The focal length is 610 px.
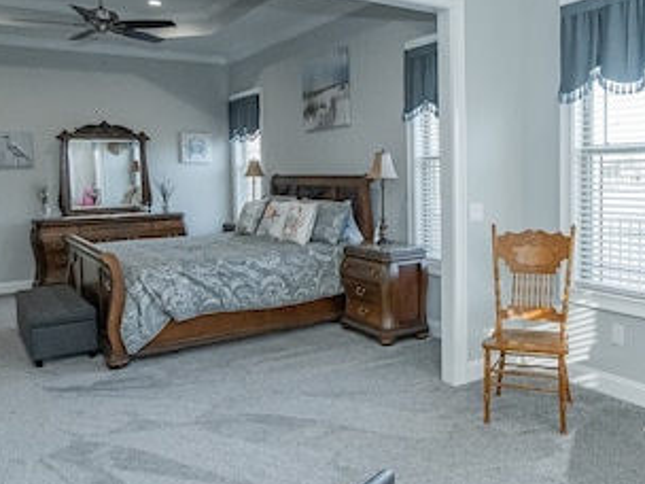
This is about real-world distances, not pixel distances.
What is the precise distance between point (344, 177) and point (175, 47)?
11.5 ft

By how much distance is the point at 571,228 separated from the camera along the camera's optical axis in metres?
3.40

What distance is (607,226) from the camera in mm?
3478

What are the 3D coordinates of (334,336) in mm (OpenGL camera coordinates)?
(119, -754, -5040)

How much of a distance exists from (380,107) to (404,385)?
103 inches

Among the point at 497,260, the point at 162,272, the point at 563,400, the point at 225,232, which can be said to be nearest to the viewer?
the point at 563,400

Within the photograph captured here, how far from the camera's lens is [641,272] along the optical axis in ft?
10.8

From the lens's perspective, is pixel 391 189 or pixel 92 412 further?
pixel 391 189

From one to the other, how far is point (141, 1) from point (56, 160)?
248 cm

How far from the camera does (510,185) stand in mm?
3919

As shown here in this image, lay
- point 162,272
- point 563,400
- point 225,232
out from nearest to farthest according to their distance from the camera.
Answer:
point 563,400 → point 162,272 → point 225,232

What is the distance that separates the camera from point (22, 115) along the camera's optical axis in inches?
299

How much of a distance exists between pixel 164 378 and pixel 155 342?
480mm

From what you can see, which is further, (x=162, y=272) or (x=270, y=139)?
(x=270, y=139)

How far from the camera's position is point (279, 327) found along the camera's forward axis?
514cm

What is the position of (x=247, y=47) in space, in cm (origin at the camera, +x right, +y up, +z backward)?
(-92, 246, -776)

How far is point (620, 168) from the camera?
3.38 meters

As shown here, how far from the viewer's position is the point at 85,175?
7868 millimetres

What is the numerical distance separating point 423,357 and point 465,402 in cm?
84

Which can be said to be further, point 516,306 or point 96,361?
point 96,361

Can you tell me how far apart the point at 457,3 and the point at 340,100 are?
2.48m

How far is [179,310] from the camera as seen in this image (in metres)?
4.64

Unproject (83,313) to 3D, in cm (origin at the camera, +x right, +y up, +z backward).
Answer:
(-166, -49, -464)
